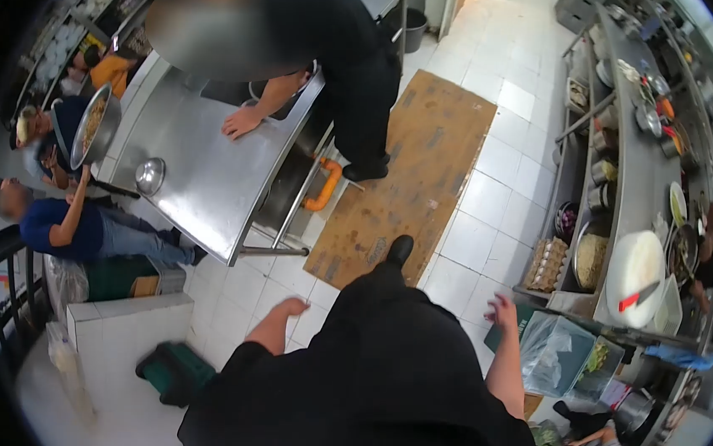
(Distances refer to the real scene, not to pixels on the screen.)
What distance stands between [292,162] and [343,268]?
0.661 meters

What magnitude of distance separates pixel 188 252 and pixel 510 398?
5.494 feet

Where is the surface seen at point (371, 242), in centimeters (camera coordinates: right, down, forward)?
(8.6, 11.1, 148.2)

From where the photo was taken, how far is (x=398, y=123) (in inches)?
60.75

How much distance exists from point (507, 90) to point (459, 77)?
390 mm

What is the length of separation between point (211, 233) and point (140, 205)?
4.308ft

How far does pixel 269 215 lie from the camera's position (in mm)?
1277

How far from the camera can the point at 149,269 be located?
1135 millimetres

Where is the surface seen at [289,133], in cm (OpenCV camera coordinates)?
(-21.2, -28.1, 76.7)

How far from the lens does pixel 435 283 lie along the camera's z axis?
55.69 inches

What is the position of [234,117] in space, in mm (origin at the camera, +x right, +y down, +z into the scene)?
(-413, -354, 754)

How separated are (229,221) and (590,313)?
1.341m

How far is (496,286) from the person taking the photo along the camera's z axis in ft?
4.397

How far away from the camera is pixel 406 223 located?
1.461 m

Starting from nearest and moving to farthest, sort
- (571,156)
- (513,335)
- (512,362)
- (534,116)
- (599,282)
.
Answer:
(512,362)
(513,335)
(599,282)
(571,156)
(534,116)

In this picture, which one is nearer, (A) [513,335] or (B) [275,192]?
(A) [513,335]

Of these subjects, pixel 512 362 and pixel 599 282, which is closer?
pixel 512 362

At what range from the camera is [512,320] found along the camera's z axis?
1.881ft

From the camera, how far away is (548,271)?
101.9 cm

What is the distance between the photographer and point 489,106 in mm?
1479

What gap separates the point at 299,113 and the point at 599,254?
1.328 m

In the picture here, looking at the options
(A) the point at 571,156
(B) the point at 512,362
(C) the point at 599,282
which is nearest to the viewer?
(B) the point at 512,362
